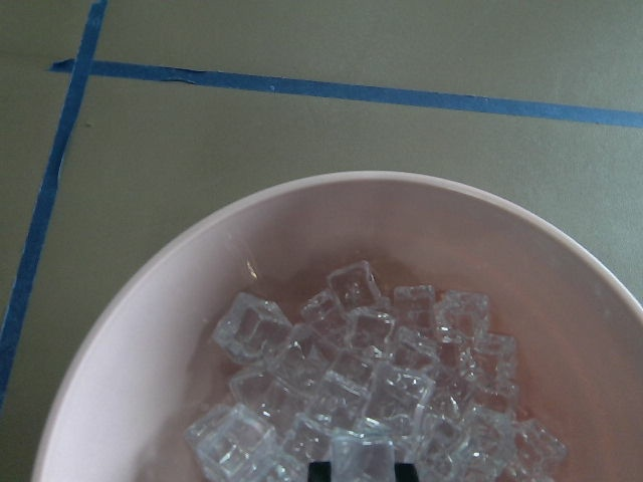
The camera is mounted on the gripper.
1. Which is closer to where the photo was taken from, pixel 42,177 or pixel 280,272?
[a] pixel 42,177
[b] pixel 280,272
[b]
2. Compute the depth of pixel 429,79 in camera coordinates.
[a] 47.7 cm
[b] 28.1 cm
[c] 80.9 cm
[d] 137.3 cm
[b]
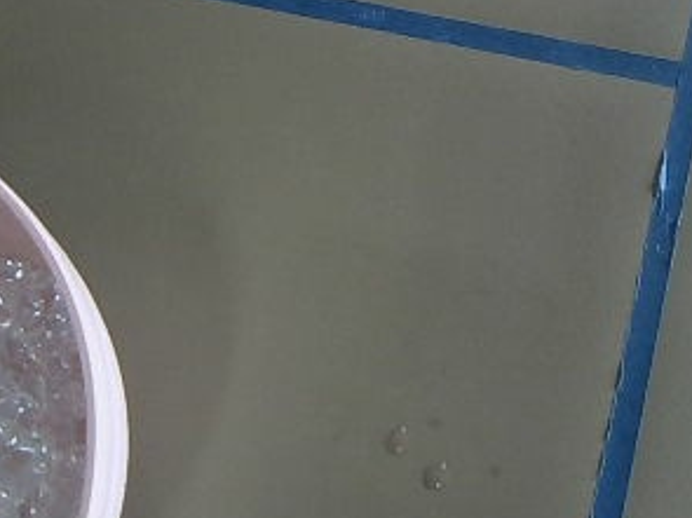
3. Which is closer to where the photo was taken from, pixel 613,390 or pixel 15,148?
[a] pixel 613,390
[b] pixel 15,148
[a]
4. Compute the depth of pixel 559,172 in camera coordinates.
[a] 80.3 cm
[b] 37.8 cm
[b]
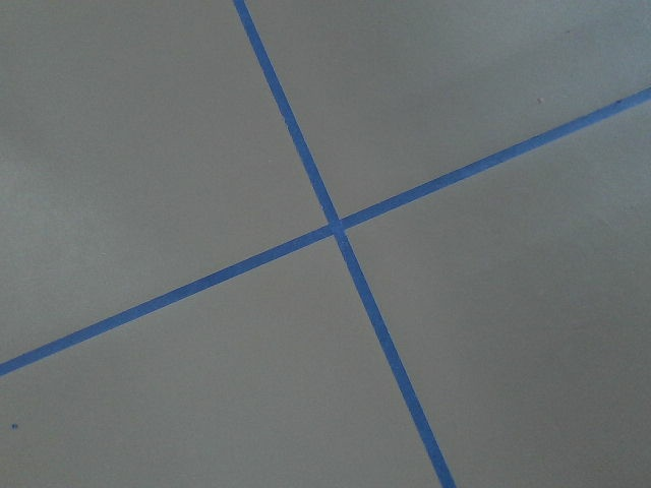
5. Compute the depth of pixel 612,239 in camera coordinates.
[a] 5.6 cm
[b] 10.7 cm
[c] 20.3 cm
[d] 38.6 cm
[d]
